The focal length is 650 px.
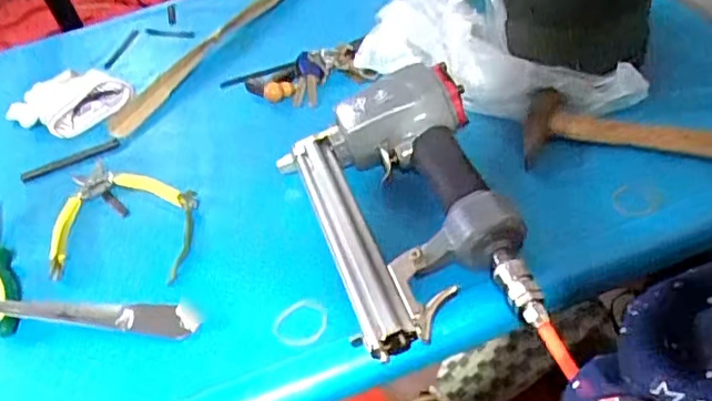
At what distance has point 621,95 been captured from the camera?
57.8 cm

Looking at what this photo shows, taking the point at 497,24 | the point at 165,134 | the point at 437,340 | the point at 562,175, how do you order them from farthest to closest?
the point at 165,134, the point at 497,24, the point at 562,175, the point at 437,340

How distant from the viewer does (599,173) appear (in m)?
0.538

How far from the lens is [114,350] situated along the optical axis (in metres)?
0.473

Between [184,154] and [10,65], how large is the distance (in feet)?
1.022

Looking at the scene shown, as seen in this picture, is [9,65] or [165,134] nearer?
[165,134]

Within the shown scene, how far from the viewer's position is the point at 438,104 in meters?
0.550

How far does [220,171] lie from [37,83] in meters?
0.270

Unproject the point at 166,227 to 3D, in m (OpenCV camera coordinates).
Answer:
(-0.164, 0.024, 0.565)

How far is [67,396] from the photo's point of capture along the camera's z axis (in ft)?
1.503

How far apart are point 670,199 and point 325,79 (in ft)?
1.189

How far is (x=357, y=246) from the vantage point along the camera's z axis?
47.5 cm

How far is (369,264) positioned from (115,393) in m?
0.198

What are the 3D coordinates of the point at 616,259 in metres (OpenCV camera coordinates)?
(0.198, 0.045, 0.496)

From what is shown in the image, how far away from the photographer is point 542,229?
507mm

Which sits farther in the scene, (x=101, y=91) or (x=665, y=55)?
(x=101, y=91)

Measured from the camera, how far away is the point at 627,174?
0.533 meters

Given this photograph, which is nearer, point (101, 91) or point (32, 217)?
point (32, 217)

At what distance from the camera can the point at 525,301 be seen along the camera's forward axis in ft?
1.403

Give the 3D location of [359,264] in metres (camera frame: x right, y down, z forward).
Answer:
(0.003, 0.045, 0.461)

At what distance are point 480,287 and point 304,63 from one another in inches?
13.16

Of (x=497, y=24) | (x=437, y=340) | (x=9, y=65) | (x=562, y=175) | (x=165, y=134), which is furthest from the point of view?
(x=9, y=65)

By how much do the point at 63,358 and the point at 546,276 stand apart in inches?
14.35
